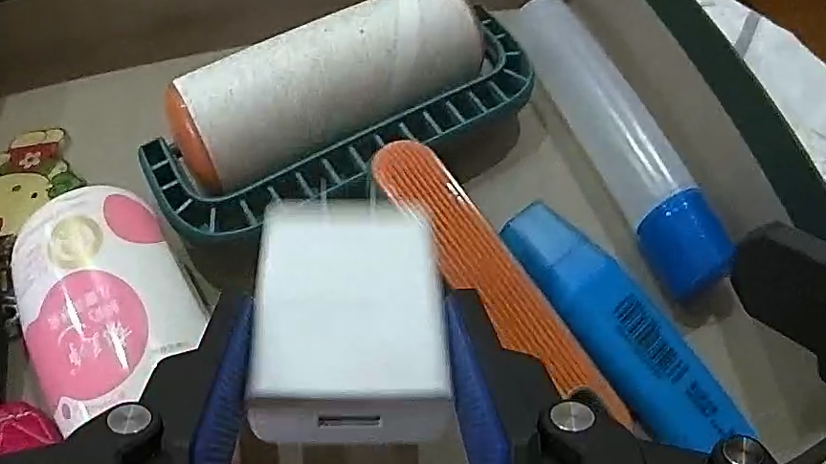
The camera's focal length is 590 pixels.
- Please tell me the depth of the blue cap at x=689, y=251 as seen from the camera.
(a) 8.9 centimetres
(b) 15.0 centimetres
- b
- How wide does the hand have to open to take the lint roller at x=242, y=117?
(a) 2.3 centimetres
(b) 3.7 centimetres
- b
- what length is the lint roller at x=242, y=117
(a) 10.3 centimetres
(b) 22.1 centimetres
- a
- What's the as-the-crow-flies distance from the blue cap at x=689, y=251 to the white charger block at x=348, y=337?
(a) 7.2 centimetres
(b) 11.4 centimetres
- b
